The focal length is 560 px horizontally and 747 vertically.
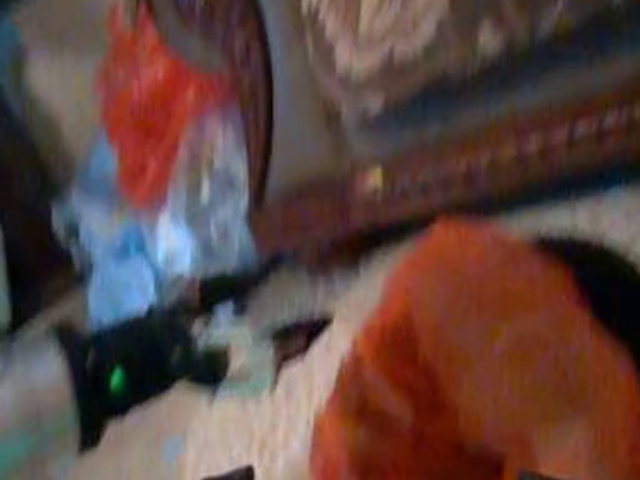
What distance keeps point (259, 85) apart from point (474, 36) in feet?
1.36

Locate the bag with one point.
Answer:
(474, 377)

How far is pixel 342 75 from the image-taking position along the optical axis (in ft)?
2.78

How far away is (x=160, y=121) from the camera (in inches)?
49.24

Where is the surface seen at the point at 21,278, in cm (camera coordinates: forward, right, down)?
(207.1, -107.8, 10.8)

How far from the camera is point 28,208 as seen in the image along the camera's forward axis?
2.07 m

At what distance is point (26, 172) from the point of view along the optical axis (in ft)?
7.02

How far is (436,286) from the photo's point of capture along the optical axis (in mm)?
356

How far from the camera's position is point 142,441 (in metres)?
1.03

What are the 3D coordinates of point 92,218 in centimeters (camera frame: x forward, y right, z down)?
(133.1, -52.6, -3.4)

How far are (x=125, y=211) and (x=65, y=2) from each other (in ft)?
3.94

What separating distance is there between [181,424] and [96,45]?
1.62m

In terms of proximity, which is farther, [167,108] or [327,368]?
[167,108]

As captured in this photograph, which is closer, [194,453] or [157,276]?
[194,453]

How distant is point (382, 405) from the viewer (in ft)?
1.22

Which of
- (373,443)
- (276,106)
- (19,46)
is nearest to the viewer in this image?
(373,443)

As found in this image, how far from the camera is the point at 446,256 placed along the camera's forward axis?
380 millimetres

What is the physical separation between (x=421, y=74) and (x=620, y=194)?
1.226 ft
